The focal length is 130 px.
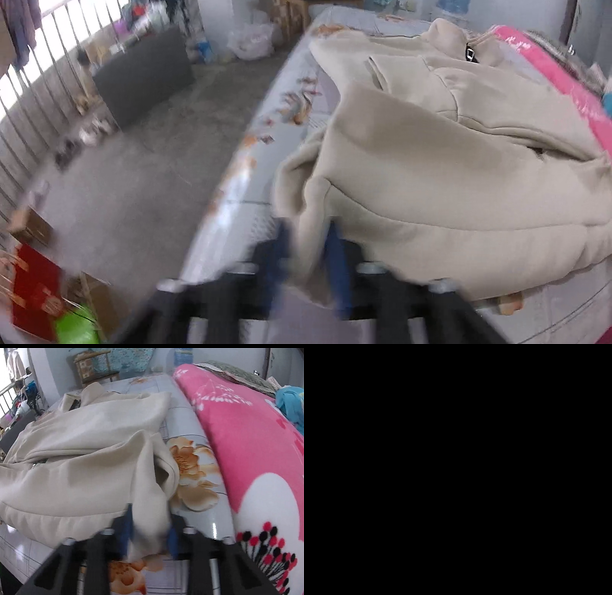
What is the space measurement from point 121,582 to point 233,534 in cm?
11.9

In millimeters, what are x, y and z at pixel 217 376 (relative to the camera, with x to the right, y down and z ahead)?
(275, -396, 392)

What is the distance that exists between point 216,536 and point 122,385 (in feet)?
1.845

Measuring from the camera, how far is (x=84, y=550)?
2.36 inches

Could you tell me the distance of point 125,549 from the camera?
0.221ft

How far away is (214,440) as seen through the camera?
0.194 metres

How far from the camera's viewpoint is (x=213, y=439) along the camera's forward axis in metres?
0.196

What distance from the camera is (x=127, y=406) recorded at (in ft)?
0.796

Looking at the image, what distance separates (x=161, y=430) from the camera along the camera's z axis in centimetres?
20.0

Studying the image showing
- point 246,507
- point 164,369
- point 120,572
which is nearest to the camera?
point 120,572

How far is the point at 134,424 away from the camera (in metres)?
0.189

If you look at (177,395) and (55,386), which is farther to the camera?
(55,386)

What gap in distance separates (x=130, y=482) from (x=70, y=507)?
0.075m

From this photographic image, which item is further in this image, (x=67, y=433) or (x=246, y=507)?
(x=67, y=433)

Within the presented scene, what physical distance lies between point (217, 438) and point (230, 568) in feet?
0.619

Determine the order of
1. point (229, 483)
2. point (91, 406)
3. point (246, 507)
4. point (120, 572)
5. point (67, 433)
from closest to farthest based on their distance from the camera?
point (120, 572) → point (246, 507) → point (229, 483) → point (67, 433) → point (91, 406)

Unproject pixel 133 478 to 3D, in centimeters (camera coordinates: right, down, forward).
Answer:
(-1.8, 0.7, 12.9)

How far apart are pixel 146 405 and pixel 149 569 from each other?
0.264 metres

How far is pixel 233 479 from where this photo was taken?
0.140 meters

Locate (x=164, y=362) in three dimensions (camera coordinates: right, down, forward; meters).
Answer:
(0.189, -1.519, 1.366)

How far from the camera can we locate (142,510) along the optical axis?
101mm

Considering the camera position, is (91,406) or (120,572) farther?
(91,406)

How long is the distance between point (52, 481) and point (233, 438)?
266 mm
